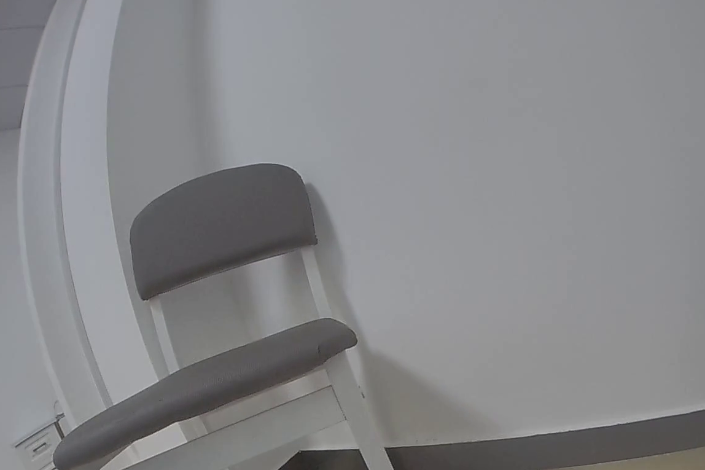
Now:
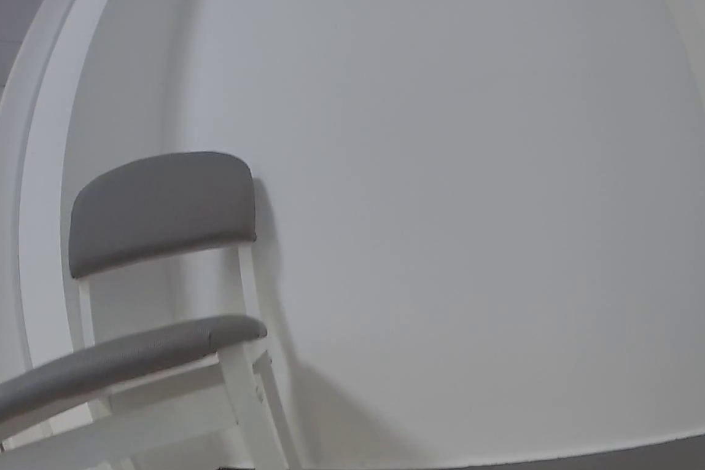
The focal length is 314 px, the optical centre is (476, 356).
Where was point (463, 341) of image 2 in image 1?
[525, 321]
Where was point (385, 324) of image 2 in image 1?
[451, 310]
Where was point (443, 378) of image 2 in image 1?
[508, 356]
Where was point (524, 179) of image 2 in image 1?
[572, 161]
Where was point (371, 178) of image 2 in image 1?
[422, 173]
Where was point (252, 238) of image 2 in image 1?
[314, 241]
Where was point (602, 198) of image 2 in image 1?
[649, 174]
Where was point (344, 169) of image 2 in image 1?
[394, 167]
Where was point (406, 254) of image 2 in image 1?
[464, 243]
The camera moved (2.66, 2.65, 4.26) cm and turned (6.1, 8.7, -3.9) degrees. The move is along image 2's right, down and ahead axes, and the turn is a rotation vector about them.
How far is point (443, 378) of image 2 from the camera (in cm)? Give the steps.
Match in image 1: (508, 356)
Lens distortion: small
With the camera's turn undone = (508, 356) rotated by (-6.1, -8.7, 3.9) degrees = (459, 390)
Disparity in x = 459 − 443 = 16 px
Pixels from centre = 459 − 476 = -17 px
Depth = (focal length × move right − pixels from centre × move ahead) / disparity = (314 × 2.66 − (-17) × 4.26) / 16 = (835.24 − (-72.42)) / 16 = 907.66 / 16 = 56.7 cm
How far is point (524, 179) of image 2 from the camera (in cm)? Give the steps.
Match in image 1: (572, 161)
Lens distortion: too large to triangulate
Depth ≈ 47.4 cm
